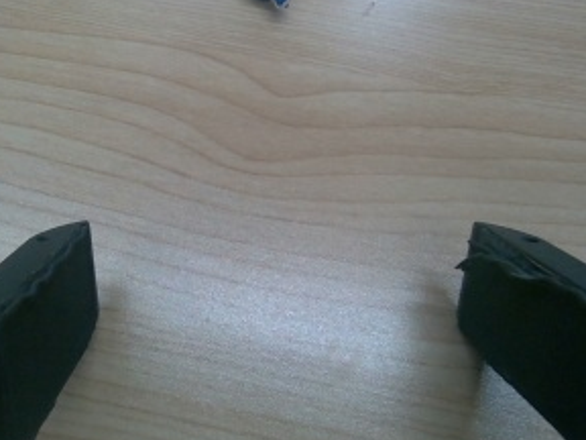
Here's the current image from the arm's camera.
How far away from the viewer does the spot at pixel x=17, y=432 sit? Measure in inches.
around 2.2 inches
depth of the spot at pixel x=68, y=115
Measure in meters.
around 0.122 meters
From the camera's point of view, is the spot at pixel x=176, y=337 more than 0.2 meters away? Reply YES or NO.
NO
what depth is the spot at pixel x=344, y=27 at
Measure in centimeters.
around 15.0 centimeters
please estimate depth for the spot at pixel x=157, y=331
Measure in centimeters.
around 9.6 centimeters
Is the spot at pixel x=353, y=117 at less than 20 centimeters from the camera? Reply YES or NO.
YES
